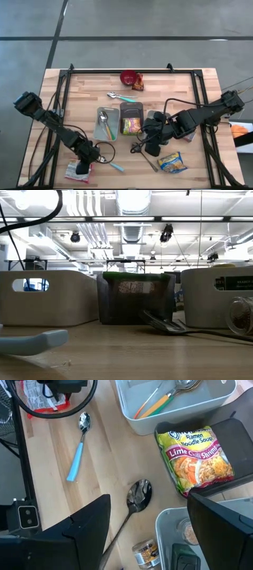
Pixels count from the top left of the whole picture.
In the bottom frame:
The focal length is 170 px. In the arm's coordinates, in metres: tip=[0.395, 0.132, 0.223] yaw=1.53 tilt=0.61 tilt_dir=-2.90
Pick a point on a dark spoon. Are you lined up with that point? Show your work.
Dark spoon: pixel (139, 493)
Going straight down, the gripper lands at: (163, 509)
Gap right in the picture ≈ -0.042 m
Gap up in the picture ≈ 0.027 m
Picture right, in the arm's axes = (cos(yaw), sin(yaw)) = (cos(1.53), sin(1.53)) = (0.041, 0.999)
Picture up, in the arm's axes = (-sin(yaw), cos(yaw)) = (-0.999, 0.041)
Move = gap right · picture right + gap up · picture up = -0.042 · (0.041, 0.999) + 0.027 · (-0.999, 0.041) = (-0.029, -0.041) m
New position = tip + move = (0.395, 0.132) + (-0.029, -0.041) = (0.366, 0.091) m
Distance to move = √((-0.029)² + (-0.041)²) = 0.050 m
Lined up (within 0.02 m)? 0.050 ≥ 0.02, so no
